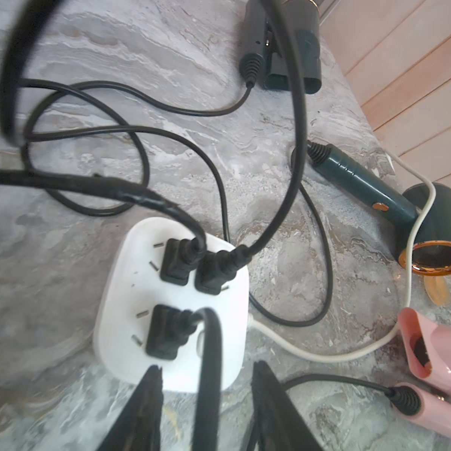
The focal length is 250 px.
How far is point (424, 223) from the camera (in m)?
0.329
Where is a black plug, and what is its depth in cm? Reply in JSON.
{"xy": [173, 324], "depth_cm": 13.6}
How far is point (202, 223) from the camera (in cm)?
22.2
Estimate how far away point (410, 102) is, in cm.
45.5
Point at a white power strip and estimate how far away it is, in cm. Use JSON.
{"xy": [135, 290], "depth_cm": 14.5}
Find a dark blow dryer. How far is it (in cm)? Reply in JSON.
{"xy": [444, 256], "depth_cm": 33.3}
